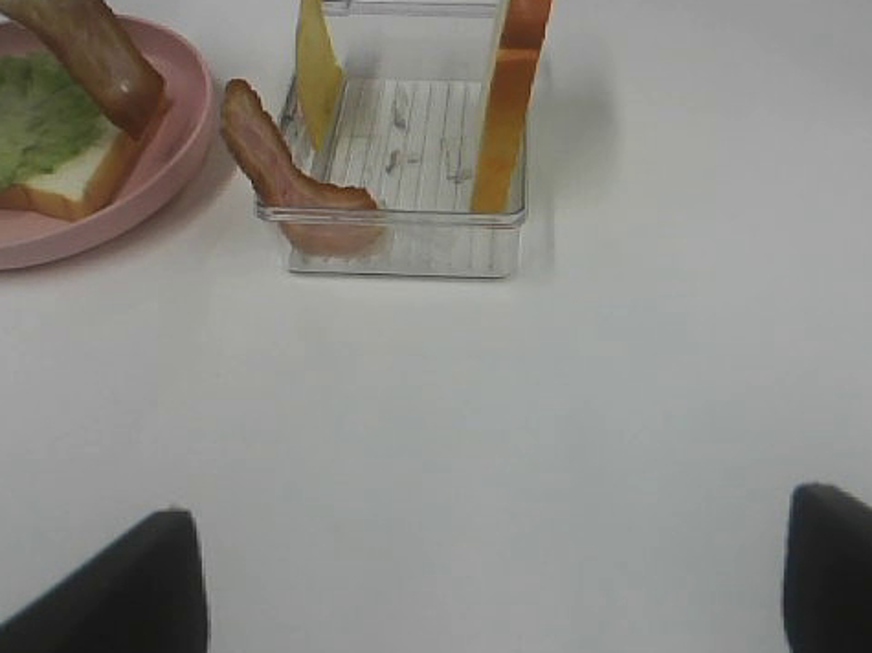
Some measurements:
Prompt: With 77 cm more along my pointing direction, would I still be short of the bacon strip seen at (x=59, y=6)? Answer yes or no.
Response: No

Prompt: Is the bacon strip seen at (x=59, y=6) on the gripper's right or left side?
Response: left

